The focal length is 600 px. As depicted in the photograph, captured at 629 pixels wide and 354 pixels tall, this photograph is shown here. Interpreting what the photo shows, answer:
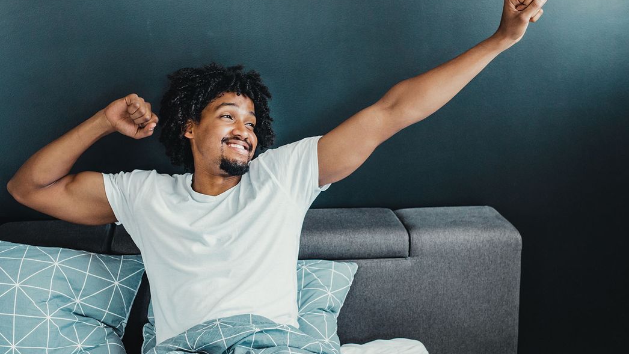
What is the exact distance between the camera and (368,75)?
2.08 metres

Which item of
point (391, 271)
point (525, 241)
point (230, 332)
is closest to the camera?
point (230, 332)

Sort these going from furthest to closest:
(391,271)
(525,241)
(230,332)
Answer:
(525,241), (391,271), (230,332)

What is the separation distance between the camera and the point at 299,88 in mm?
2072

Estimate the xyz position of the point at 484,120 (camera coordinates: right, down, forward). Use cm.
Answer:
(61, -20, 216)

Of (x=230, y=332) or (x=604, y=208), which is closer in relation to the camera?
(x=230, y=332)

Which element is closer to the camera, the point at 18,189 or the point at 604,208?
the point at 18,189

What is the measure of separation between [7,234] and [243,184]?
81cm

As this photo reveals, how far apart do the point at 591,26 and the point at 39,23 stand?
6.14ft

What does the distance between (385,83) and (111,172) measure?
3.30 ft

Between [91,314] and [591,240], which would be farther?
[591,240]

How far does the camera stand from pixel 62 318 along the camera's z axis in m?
1.69

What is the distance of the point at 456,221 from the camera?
201 cm

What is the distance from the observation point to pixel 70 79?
2.00 metres

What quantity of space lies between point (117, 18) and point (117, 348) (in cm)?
105

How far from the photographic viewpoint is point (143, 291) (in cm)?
192

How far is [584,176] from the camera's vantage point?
2.25 m

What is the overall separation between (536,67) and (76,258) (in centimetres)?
166

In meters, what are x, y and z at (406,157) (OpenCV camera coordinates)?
(0.33, -0.07, 2.16)

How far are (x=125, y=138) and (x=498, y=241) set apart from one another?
4.29 feet

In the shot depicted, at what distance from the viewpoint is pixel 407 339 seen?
76.0 inches

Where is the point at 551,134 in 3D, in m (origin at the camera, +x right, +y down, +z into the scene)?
(0.86, -0.15, 2.19)

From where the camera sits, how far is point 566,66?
213 centimetres
